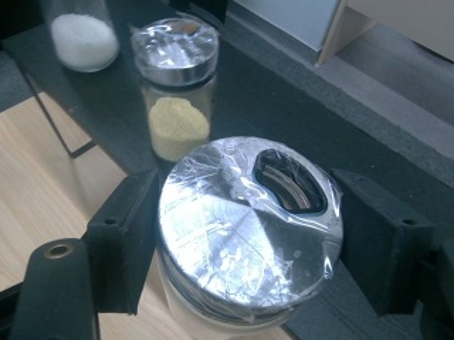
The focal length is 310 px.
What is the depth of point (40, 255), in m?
0.066
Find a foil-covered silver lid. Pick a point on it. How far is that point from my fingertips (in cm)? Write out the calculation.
Where the fingertips would meet: pixel (241, 188), depth ≈ 11.2 cm
Foil-covered silver lid: pixel (247, 220), depth ≈ 8.7 cm
Forward = object depth − fingertip depth = 8.7 − 11.2 = -2.5 cm
Right of the fingertips ≈ 0.0 cm
Down from the fingertips ≈ 0.7 cm
Straight-line distance = √(forward² + right² + down²) = √((-2.5)² + 0.0² + 0.7²) = 2.6 cm
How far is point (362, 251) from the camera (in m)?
0.086
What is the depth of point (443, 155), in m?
1.575
